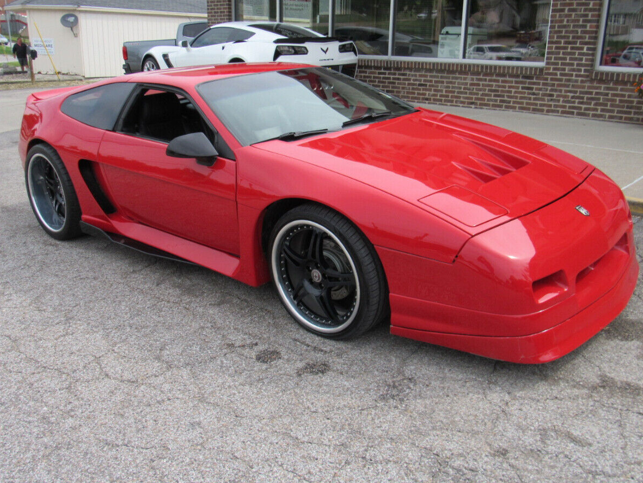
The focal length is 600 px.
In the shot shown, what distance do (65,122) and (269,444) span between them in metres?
3.17

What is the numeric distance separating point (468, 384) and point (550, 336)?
17.0 inches

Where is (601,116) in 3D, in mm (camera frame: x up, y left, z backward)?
(1891, -4235, -9093)

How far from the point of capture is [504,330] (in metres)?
2.58

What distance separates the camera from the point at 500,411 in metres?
2.56

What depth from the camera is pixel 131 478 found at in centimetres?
228

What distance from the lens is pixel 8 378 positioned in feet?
9.70

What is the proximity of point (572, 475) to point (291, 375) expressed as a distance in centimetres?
130

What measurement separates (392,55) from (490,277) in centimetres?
1003

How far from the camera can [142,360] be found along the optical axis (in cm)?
307

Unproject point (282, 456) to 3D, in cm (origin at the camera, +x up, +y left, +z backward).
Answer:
(-84, 15, -235)

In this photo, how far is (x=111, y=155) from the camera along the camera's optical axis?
4.08m

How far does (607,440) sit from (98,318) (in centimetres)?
273

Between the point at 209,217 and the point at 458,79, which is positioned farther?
the point at 458,79

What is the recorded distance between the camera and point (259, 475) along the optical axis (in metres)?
2.26

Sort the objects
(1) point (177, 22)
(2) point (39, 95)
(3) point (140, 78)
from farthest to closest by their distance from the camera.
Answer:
(1) point (177, 22) > (2) point (39, 95) > (3) point (140, 78)

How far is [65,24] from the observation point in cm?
2657

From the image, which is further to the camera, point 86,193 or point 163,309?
point 86,193

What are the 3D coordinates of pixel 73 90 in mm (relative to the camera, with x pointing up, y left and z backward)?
(1191, 1957, -4759)

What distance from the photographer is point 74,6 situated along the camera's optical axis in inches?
1037

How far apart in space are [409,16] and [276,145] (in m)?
9.09

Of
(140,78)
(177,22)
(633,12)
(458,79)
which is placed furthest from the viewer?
(177,22)
